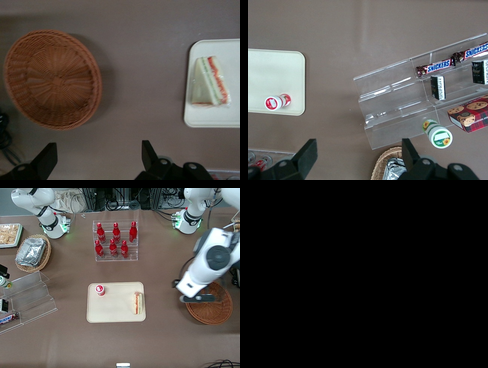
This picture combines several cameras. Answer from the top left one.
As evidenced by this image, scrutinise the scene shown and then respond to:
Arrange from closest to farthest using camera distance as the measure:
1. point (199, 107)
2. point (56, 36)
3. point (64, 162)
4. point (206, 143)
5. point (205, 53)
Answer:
point (56, 36) → point (205, 53) → point (199, 107) → point (206, 143) → point (64, 162)

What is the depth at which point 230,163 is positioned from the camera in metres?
0.50

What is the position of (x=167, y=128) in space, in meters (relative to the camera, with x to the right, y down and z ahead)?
(0.156, 0.123, 0.484)

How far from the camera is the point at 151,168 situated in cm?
10.1

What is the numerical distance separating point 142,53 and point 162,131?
26.5 centimetres

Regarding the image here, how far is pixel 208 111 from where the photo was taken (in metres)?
0.46

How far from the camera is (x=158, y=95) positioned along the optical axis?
45.7 centimetres

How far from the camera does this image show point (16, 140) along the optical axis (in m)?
0.55

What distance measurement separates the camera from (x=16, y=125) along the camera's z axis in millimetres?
528

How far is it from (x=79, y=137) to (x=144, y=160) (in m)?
0.43

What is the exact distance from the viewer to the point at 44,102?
18.83 inches

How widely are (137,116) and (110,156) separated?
0.19m

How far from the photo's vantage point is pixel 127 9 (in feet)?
1.31

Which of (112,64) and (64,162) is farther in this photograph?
(64,162)

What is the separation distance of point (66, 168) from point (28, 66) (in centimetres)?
40.1

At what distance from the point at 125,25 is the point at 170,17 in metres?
0.13

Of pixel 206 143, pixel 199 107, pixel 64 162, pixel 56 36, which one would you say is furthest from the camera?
pixel 64 162

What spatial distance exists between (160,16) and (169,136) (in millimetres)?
373

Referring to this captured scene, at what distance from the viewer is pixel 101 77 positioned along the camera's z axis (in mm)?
455

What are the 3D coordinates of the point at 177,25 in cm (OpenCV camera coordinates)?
(15.7, -18.6, 40.1)

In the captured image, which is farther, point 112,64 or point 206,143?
point 206,143

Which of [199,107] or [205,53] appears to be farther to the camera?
[199,107]

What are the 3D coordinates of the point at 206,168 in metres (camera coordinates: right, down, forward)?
(0.303, 0.273, 0.512)
